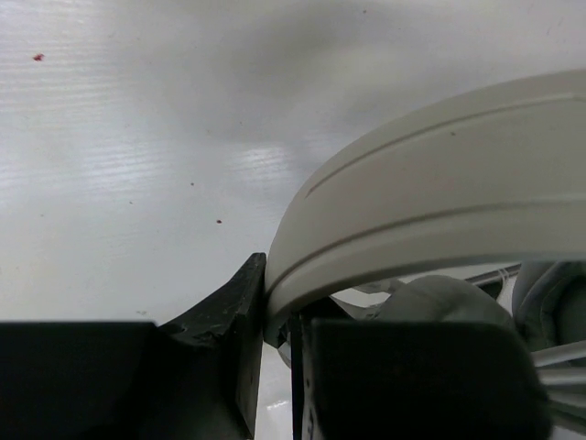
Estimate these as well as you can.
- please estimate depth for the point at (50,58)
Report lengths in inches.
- 8.1 inches
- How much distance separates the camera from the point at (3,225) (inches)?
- 9.7 inches
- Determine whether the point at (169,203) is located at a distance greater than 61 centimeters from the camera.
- no
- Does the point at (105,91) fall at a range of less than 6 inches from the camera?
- no
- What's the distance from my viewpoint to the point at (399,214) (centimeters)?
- 7.4 centimeters
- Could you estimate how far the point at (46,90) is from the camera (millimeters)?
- 213 millimeters
